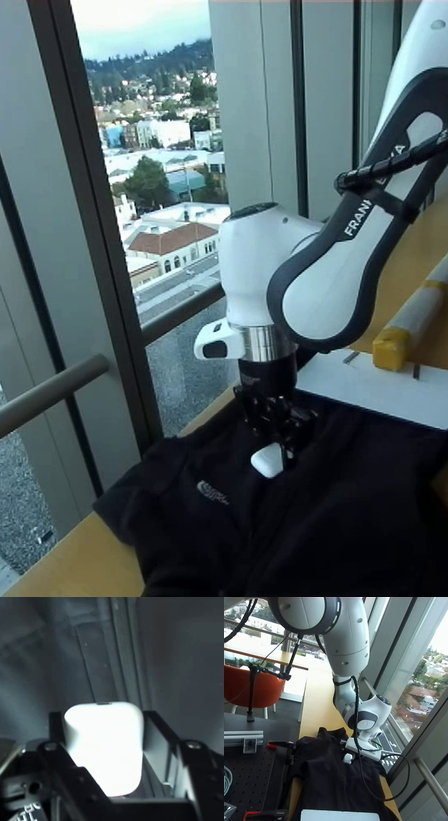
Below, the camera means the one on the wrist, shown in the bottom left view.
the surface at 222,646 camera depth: 9 in
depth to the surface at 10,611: 7 in
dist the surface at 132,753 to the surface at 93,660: 3 in
